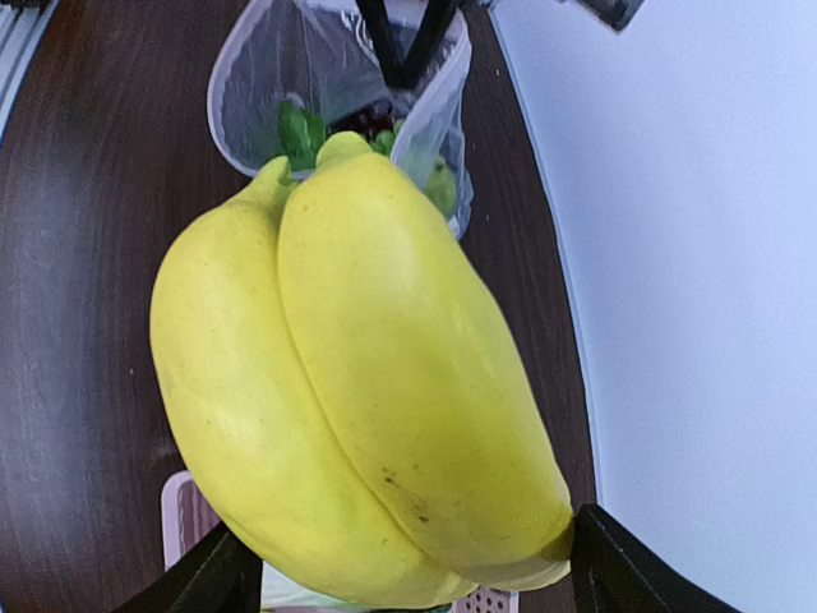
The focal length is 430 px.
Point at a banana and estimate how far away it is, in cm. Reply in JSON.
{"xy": [406, 350], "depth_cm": 6.3}
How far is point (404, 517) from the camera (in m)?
0.07
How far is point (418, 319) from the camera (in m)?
0.06
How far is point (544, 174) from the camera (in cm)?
63.7
